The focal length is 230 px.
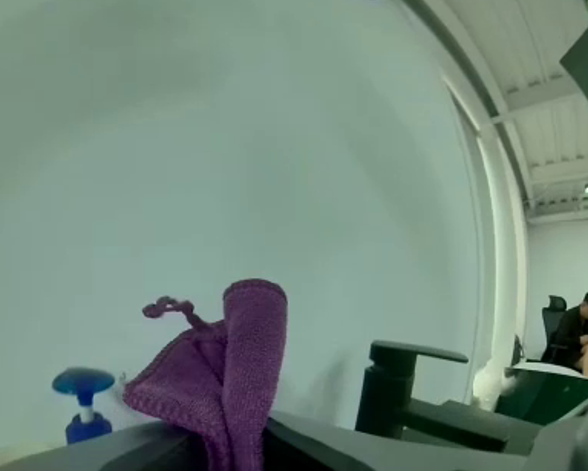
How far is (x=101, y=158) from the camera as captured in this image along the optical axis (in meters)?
0.143

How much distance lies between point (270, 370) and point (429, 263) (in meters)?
0.441

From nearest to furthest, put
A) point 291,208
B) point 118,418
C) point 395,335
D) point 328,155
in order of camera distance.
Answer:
point 118,418 < point 291,208 < point 328,155 < point 395,335

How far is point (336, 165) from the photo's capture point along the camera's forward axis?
0.310 meters

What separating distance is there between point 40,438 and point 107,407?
0.066 meters

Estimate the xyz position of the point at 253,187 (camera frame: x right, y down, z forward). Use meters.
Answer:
(-0.037, -0.047, 0.225)

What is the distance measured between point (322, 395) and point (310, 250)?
0.554 ft

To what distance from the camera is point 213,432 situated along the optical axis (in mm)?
62

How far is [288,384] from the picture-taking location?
0.685ft

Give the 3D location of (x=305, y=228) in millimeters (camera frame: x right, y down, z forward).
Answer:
(12, -7, 257)

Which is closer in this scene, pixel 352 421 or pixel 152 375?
pixel 152 375

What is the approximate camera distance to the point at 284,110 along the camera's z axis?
10.80 inches

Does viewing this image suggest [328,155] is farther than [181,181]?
Yes

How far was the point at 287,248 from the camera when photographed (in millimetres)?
236

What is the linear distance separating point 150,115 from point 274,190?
0.444ft

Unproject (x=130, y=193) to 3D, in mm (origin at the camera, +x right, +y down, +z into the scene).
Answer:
(-121, -39, 152)

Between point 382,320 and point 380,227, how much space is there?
132 mm

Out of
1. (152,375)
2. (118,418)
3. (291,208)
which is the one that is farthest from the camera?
(291,208)

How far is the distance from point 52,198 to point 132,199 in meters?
0.062

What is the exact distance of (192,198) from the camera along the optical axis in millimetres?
184

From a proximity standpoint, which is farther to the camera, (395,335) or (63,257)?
(395,335)

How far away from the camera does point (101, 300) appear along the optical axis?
12.1 centimetres

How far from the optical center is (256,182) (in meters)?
0.228
